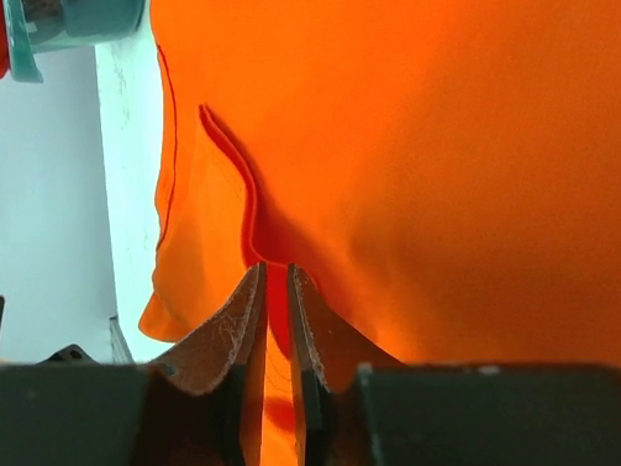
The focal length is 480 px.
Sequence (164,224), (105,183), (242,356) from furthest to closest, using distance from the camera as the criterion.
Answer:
1. (105,183)
2. (164,224)
3. (242,356)

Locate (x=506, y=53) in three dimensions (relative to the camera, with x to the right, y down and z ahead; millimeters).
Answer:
(41, -38, 102)

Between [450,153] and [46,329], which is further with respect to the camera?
[46,329]

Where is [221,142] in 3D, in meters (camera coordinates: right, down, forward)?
(-0.041, -0.041, 0.218)

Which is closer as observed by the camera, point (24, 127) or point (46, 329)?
point (24, 127)

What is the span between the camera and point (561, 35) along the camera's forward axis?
0.304 feet

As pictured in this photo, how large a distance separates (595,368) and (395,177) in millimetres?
104

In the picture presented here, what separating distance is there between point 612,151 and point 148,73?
1.000ft

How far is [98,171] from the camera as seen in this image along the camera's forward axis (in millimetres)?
573

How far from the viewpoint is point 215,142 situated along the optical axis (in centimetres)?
21.9

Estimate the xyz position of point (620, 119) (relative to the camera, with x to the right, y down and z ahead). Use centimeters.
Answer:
(5.5, -2.0, 8.7)

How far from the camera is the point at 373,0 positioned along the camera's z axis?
132mm

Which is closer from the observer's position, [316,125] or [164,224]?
[316,125]

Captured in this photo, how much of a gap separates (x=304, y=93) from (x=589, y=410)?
14.8cm

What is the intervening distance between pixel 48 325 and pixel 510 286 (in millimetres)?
669

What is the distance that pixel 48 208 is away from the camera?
56.3 centimetres

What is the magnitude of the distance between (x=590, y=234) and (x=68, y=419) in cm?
9.4

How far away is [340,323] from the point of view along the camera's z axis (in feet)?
0.33

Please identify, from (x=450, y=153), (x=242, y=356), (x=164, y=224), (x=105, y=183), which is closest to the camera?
(x=242, y=356)

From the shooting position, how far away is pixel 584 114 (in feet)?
0.30

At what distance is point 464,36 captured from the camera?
4.30 inches

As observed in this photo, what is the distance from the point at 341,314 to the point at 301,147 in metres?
0.08

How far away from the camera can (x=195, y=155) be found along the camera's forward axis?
246 millimetres
